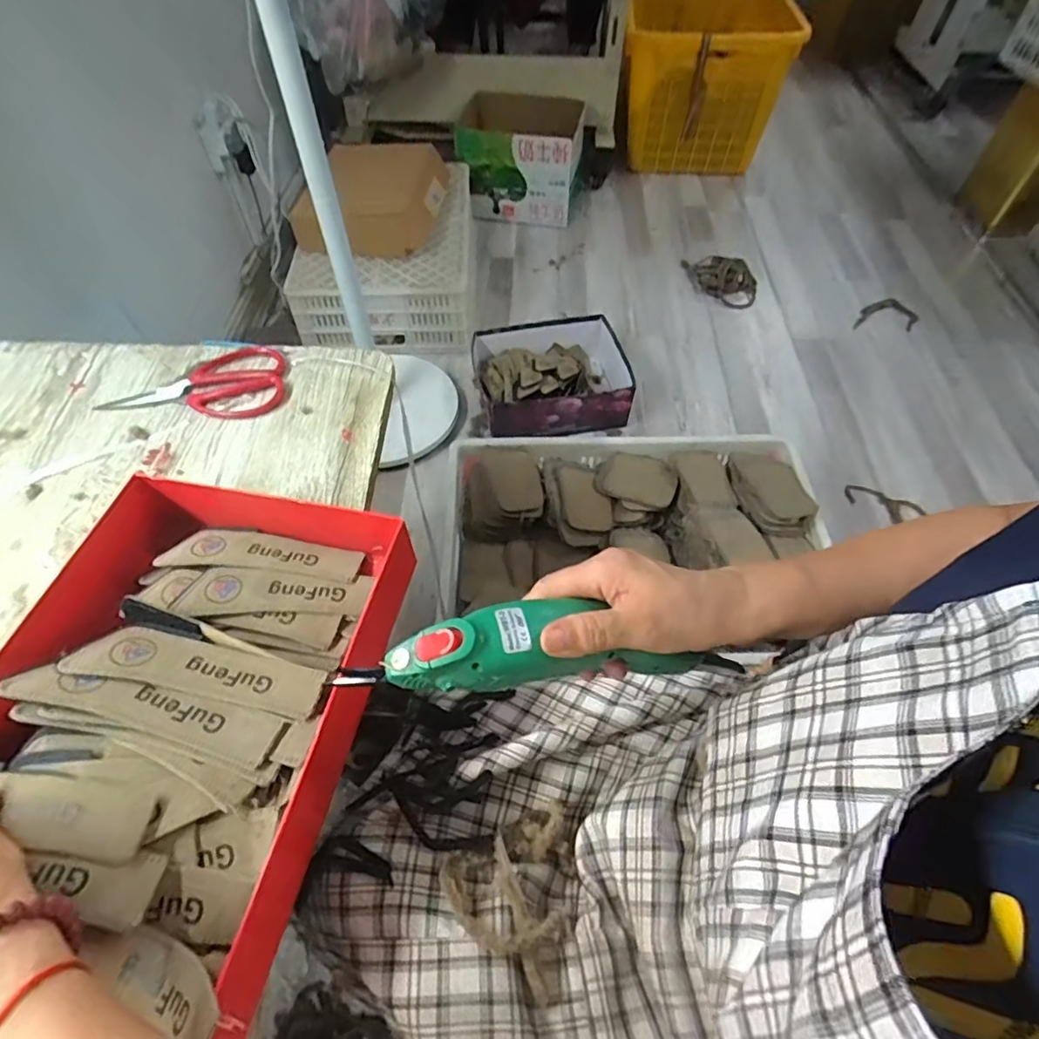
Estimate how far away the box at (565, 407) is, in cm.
127.3
